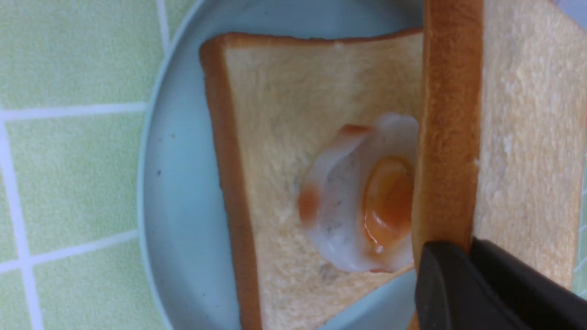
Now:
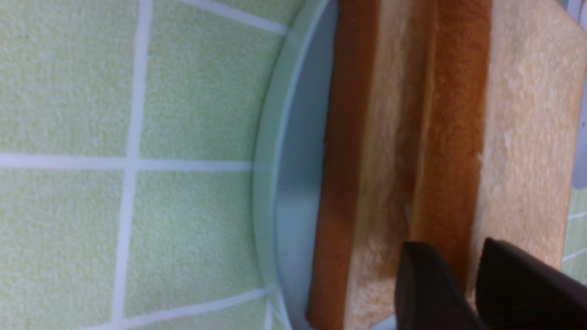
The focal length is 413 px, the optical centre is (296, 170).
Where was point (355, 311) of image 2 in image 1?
out of view
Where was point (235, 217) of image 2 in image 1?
[142, 276]
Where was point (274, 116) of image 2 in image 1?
[150, 187]
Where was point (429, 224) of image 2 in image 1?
moved
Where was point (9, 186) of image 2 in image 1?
out of view
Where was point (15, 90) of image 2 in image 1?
out of view
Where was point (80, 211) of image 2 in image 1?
out of view
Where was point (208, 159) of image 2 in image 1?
[101, 237]
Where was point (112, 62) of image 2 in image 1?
out of view
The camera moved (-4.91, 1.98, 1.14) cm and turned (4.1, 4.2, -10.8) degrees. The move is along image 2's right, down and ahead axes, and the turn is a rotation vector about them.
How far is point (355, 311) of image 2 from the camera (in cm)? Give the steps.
Same point in image 1: out of view, so can't triangulate
Depth ≈ 13.5 cm
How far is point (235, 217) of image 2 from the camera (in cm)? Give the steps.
Same point in image 1: (142, 276)
Lens distortion: small
Corrected for the turn = (142, 276) rotated by (-4.1, -4.2, 10.8) degrees = (82, 276)
Disparity in x = 82 - 235 = -153 px
Pixels from centre = 82 - 296 = -214 px
Depth = (focal length · move right - pixels from centre · move ahead) / disparity = (413 · (-4.91) - (-214) · 1.14) / (-153) = (-2027.83 - (-243.96)) / (-153) = -1783.87 / (-153) = 11.7 cm
